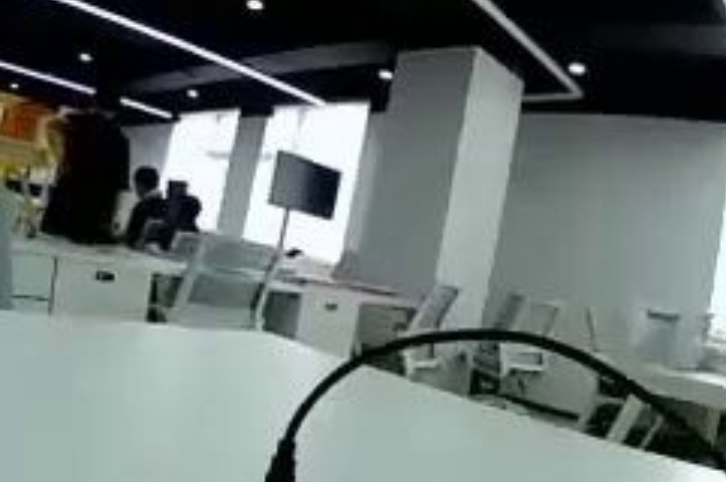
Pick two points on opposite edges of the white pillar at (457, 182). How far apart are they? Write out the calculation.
Actual size ≈ 93.3 cm
Opposite edges: (376, 170), (504, 190)
Size in the image = sqrt((504 - 376)^2 + (190 - 170)^2) = 130 px
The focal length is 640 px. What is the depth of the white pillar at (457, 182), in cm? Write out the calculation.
Depth = focal length * actual size / size in the image = 640 * 93.3 / 130 = 459.3 cm
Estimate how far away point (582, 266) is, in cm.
501.5
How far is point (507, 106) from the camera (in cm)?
454.6
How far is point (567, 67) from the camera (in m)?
4.621
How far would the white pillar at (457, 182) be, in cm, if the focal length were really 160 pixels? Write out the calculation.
Depth = focal length * actual size / size in the image = 160 * 93.3 / 130 = 114.8 cm
